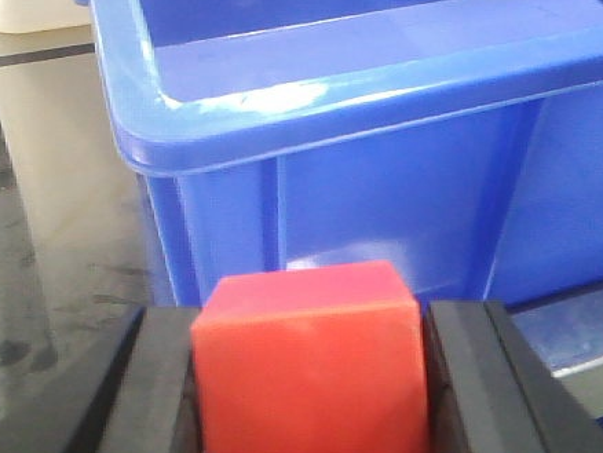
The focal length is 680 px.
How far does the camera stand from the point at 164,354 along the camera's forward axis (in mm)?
103

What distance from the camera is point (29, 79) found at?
0.51m

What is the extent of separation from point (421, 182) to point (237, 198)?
0.07 meters

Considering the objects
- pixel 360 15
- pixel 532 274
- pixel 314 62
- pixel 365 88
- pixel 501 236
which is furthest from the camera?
pixel 360 15

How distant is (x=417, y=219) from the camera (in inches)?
10.97

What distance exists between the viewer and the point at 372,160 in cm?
24.5

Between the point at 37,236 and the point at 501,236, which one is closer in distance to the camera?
the point at 501,236

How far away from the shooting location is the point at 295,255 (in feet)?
0.88

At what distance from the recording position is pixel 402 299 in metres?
0.10

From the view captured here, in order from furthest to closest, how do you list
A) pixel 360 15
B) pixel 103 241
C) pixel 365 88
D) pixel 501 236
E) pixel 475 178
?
pixel 360 15
pixel 103 241
pixel 501 236
pixel 475 178
pixel 365 88

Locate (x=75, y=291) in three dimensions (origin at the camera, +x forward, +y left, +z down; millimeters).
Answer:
(368, 120, 34)

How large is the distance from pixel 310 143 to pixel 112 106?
0.202ft

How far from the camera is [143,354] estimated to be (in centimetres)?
10.3

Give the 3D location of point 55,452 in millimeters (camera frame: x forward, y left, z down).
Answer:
(76, 26, 24)

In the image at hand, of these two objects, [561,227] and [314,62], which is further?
[314,62]

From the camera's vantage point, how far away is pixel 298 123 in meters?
0.21

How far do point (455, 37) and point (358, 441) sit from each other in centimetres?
49.6

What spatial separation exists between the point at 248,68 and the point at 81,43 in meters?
0.14

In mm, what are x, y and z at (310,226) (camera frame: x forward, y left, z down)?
(260, -3, 0)

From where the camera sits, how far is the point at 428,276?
0.31 m

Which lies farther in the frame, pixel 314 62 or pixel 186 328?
pixel 314 62

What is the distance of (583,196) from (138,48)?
202 millimetres

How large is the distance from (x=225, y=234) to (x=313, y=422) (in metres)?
0.16
